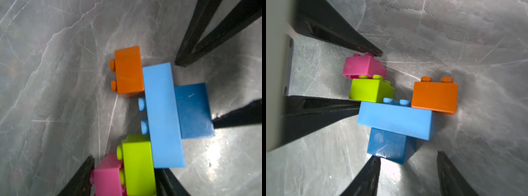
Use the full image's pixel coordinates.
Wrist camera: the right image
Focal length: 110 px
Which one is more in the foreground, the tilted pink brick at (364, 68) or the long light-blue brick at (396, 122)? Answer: The long light-blue brick
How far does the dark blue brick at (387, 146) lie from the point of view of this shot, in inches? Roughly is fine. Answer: Around 3 in
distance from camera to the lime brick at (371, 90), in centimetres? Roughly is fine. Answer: Around 10 cm
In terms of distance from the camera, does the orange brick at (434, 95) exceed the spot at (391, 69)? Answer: No
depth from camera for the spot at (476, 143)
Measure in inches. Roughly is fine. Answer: Around 3 in
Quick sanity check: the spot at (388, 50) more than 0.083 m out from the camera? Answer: Yes
